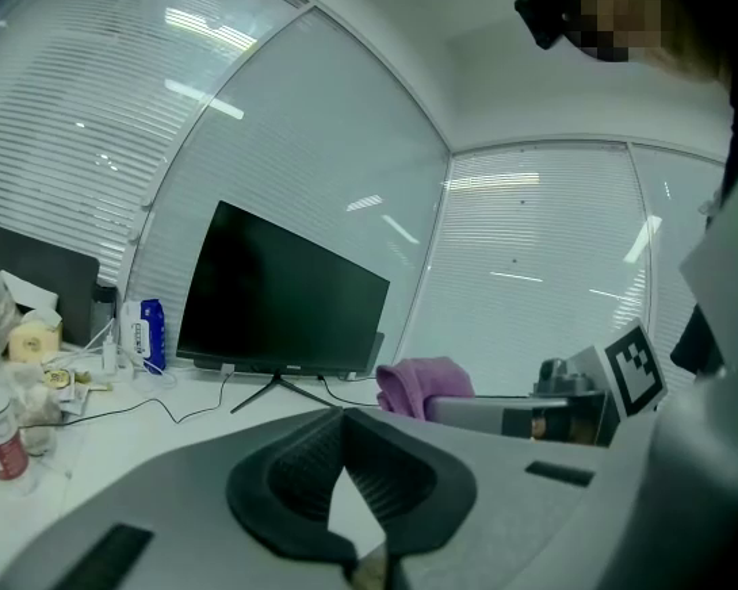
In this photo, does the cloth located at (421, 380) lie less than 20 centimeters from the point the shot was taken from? yes
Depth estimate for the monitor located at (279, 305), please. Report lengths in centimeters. 49.6 centimeters
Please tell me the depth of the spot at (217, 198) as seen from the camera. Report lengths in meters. 0.471 meters
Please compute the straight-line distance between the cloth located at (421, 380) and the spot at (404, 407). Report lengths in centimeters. 2.7 centimeters
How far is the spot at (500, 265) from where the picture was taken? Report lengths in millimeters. 994 millimeters
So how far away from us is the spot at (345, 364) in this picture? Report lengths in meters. 0.687 meters
